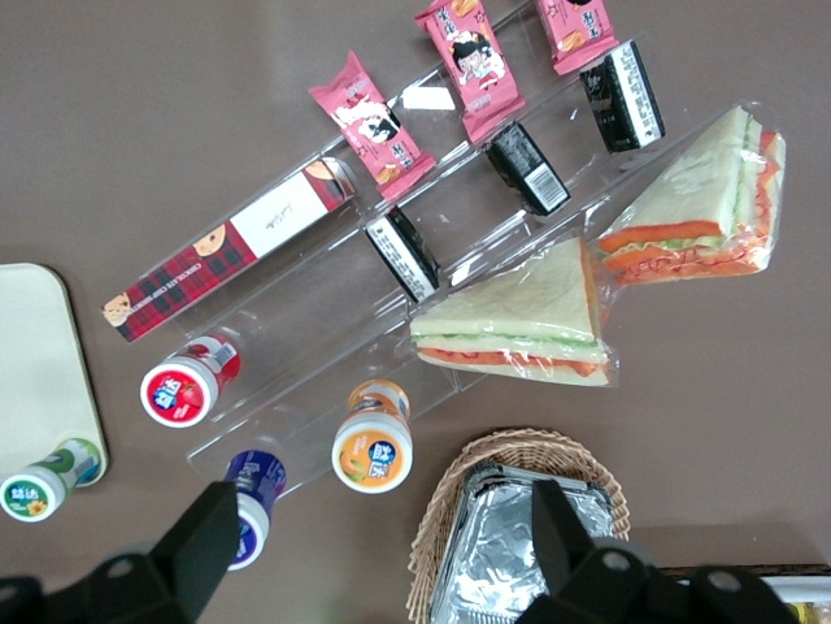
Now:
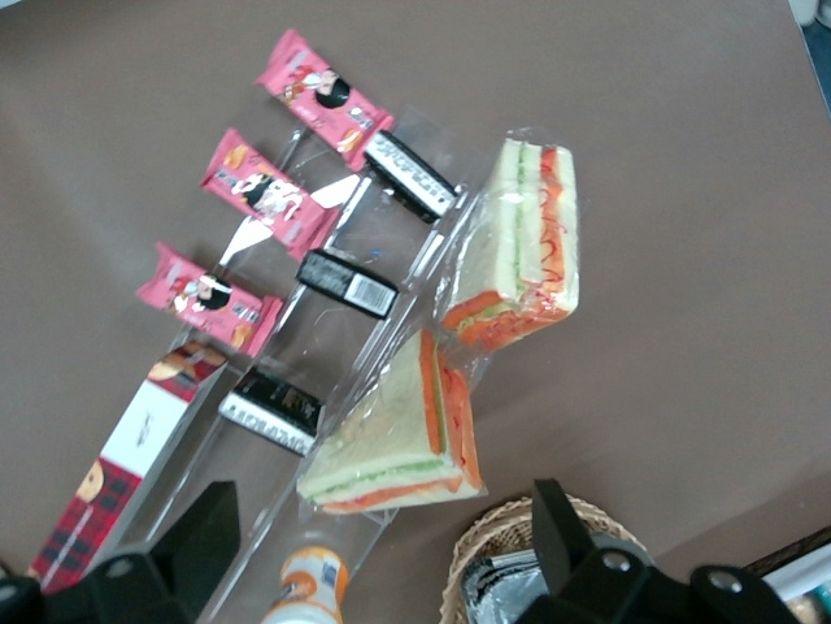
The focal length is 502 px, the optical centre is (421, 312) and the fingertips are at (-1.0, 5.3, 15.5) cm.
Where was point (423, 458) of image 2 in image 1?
[581, 335]
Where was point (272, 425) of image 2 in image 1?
[404, 262]
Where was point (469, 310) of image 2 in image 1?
[655, 234]
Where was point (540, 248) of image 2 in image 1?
[754, 208]
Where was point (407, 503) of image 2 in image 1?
[513, 373]
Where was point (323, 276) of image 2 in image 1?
[516, 151]
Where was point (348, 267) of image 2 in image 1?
[539, 153]
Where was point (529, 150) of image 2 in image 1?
[754, 123]
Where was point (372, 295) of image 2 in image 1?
[547, 188]
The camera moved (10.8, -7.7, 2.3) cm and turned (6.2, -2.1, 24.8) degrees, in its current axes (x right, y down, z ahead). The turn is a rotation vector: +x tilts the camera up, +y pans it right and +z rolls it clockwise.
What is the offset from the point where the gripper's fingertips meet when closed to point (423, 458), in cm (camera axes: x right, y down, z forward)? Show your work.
Match in image 1: (581, 335)
Lens distortion: small
Without the rotation = (581, 335) rotated by (-6.2, 2.1, -24.8) degrees = (608, 314)
Parallax in x = 608 − 423 = 185 px
Pixels from centre = 608 − 421 = 187 px
Depth = (focal length × move right − pixels from centre × move ahead) / parallax = (502 × 10.8 − 187 × 2.3) / 185 = (5421.6 − 430.1) / 185 = 4991.5 / 185 = 27.0 cm
Right of the camera = (x − centre x) × depth / focal length = (423 − 421) × 27.0 / 502 = 0.1 cm
Down from the camera = (y − centre y) × depth / focal length = (458 − 312) × 27.0 / 502 = 7.9 cm
Offset = (right, down, depth) − fingertips = (0.1, 7.9, 27.0) − (-1.0, 5.3, 15.5) = (1.1, 2.6, 11.5) cm
Is that point where the fingertips would close? no
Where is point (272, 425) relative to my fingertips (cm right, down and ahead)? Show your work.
Match in image 1: (404, 262)
Lens distortion: small
Without the rotation = (404, 262) rotated by (-6.2, 2.1, -24.8) degrees = (414, 323)
Parallax in x = 414 − 272 = 142 px
Pixels from centre = 414 − 421 = -7 px
Depth = (focal length × move right − pixels from centre × move ahead) / parallax = (502 × 10.8 − (-7) × 2.3) / 142 = (5421.6 − (-16.1)) / 142 = 5437.7 / 142 = 38.3 cm
Right of the camera = (x − centre x) × depth / focal length = (272 − 421) × 38.3 / 502 = -11.4 cm
Down from the camera = (y − centre y) × depth / focal length = (425 − 312) × 38.3 / 502 = 8.6 cm
Offset = (right, down, depth) − fingertips = (-11.4, 8.6, 38.3) − (-1.0, 5.3, 15.5) = (-10.4, 3.3, 22.8) cm
Is that point where the fingertips would close? no
